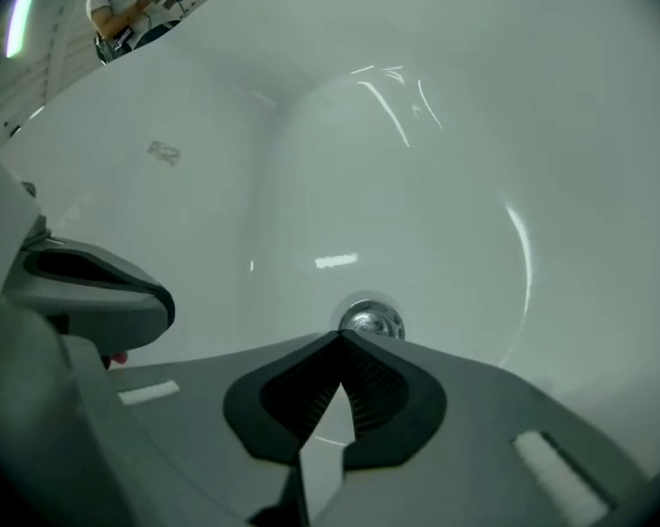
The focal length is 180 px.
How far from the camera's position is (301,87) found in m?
0.46

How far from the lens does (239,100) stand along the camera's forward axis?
0.39m

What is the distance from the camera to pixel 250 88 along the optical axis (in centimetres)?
41.7

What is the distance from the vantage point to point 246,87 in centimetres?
40.9

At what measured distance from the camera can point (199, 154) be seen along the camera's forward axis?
0.29 meters

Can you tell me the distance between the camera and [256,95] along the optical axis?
1.418 ft

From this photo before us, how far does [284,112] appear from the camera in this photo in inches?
18.85

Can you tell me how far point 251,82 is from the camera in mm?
414
